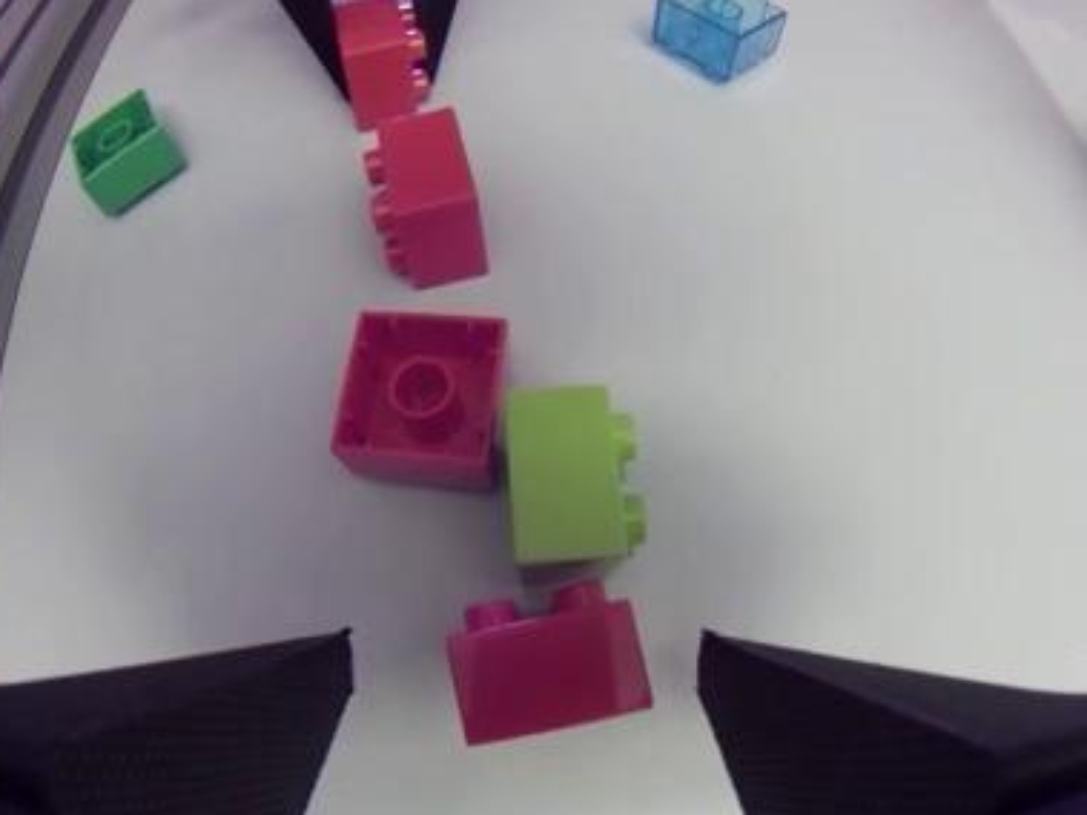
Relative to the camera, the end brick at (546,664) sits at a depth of 10.5 cm.
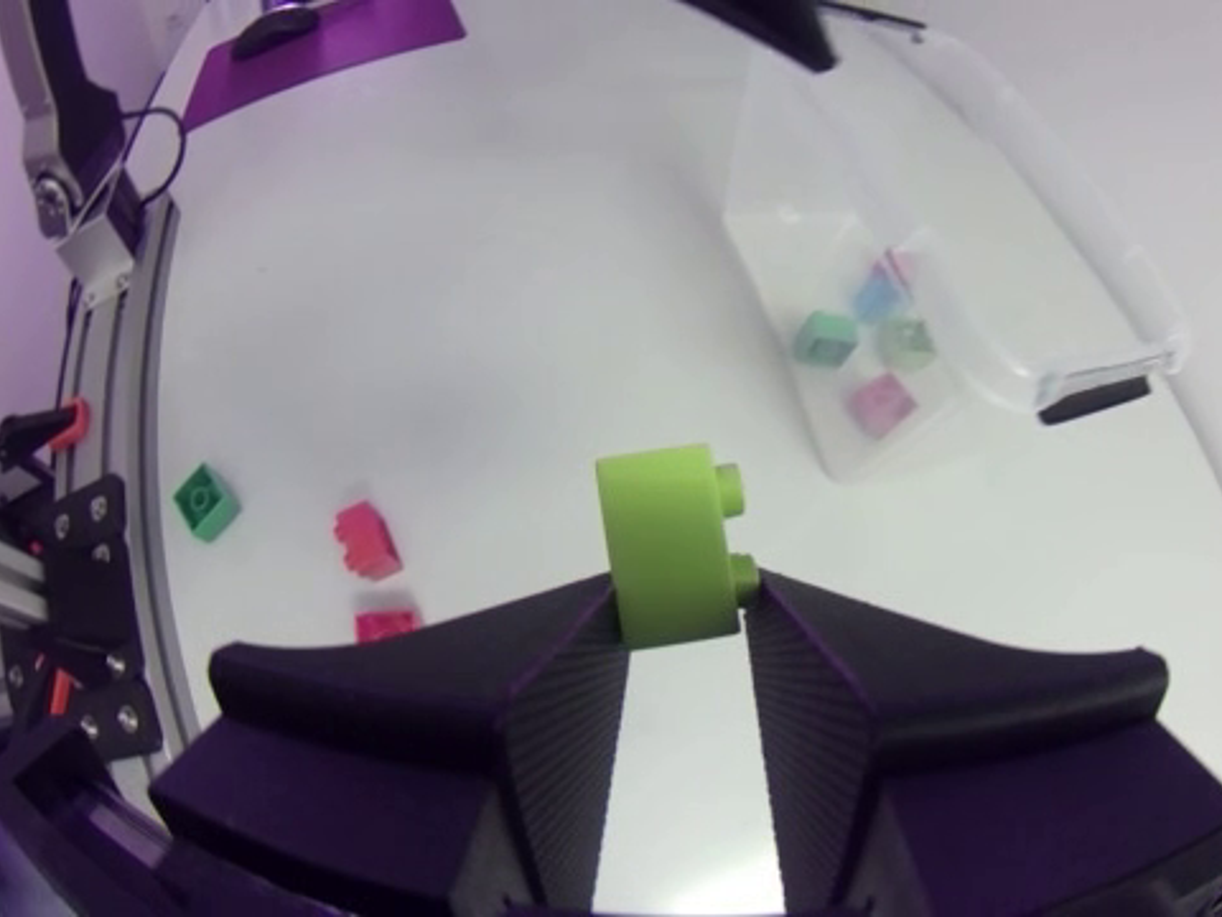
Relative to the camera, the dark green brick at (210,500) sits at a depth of 23.9 cm.
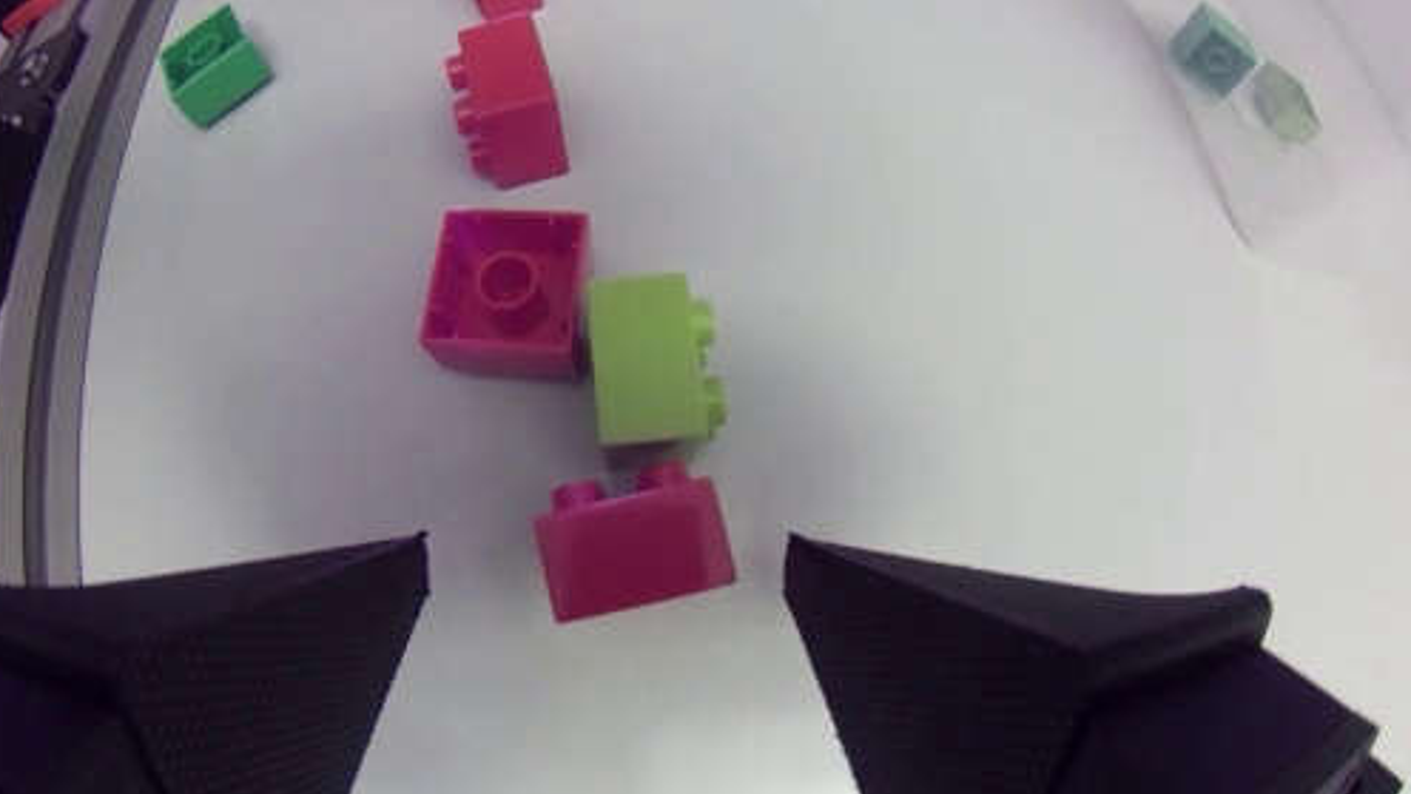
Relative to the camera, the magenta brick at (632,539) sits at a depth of 10.8 cm.
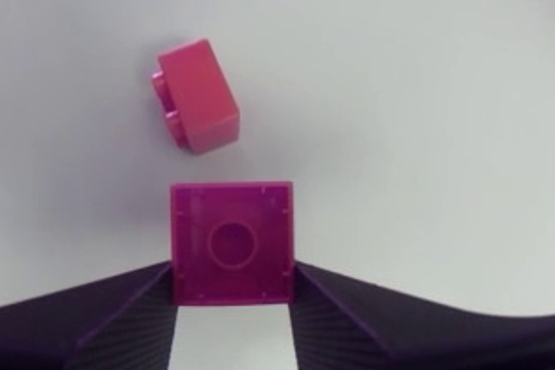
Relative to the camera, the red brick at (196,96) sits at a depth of 13.4 cm.
